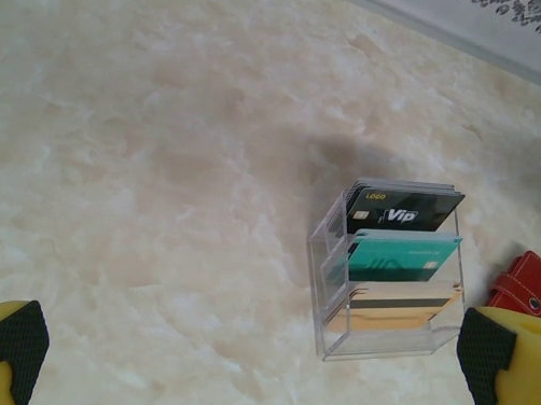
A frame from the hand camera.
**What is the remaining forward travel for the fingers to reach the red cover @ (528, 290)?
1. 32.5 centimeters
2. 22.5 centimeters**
2.

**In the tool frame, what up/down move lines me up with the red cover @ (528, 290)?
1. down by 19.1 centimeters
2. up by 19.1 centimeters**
1.

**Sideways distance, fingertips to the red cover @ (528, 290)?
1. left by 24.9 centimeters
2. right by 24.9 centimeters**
2.

